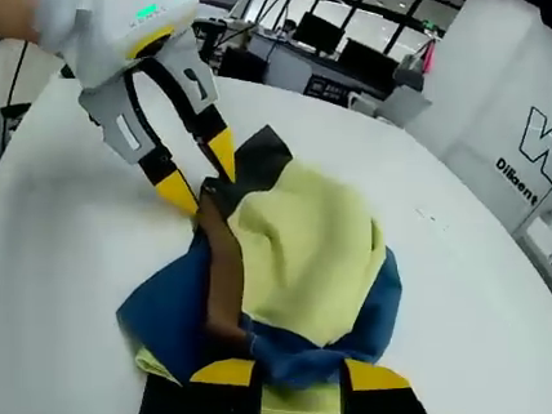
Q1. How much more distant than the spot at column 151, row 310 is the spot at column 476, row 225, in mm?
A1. 404 millimeters.

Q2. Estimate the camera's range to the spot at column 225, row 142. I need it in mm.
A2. 204 millimeters.

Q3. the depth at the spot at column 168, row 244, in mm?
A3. 182 millimeters.

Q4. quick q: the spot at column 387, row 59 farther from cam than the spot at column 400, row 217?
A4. Yes.

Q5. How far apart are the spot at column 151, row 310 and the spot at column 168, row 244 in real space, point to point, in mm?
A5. 64 millimeters.

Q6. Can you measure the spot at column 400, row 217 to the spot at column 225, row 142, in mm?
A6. 275 millimeters.

